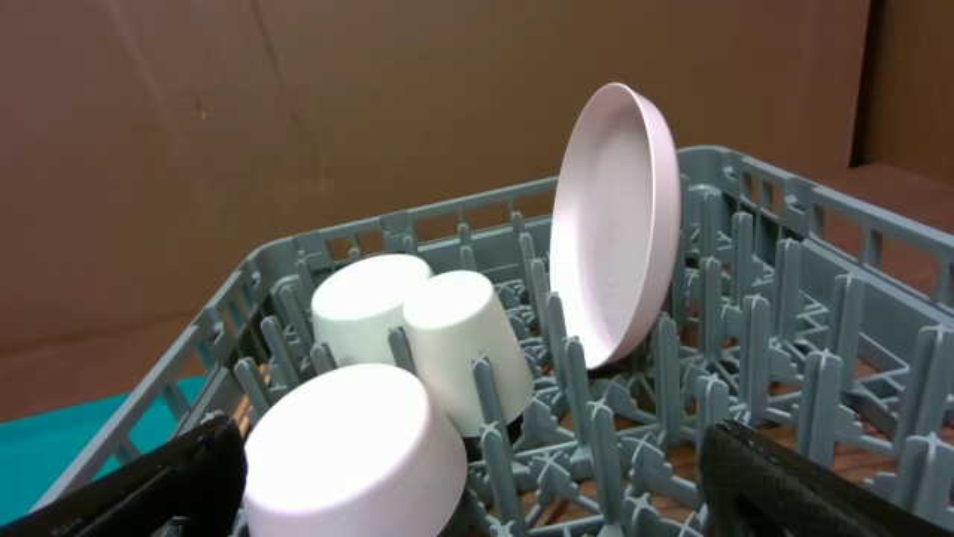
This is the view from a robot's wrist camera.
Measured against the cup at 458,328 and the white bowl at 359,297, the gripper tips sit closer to the cup.
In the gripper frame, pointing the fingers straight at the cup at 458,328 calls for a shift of 0.9 centimeters left and 7.2 centimeters down.
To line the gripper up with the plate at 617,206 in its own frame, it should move 10.0 centimeters right and 3.2 centimeters down.
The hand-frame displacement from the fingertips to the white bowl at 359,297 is 8.7 centimeters left, 10.2 centimeters down and 25.0 centimeters forward.
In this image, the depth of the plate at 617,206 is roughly 34.0 centimeters.
